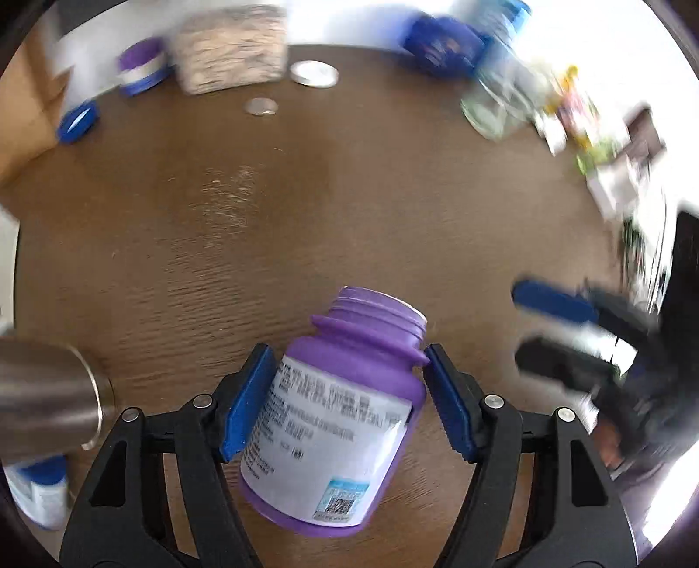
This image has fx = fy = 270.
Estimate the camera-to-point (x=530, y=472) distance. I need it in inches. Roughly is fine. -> 6
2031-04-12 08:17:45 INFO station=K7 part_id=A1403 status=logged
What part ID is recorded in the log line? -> A1403
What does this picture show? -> A gripper with blue pads holds an open purple bottle over a brown wooden table with assorted items around its edges.
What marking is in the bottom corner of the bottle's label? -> A QR-style square code
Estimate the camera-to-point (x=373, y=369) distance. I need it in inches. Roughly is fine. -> 3
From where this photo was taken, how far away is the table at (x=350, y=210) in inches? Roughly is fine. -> 7
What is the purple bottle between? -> It is between the two blue-padded fingers of the gripper.
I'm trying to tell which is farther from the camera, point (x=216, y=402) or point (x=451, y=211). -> point (x=451, y=211)
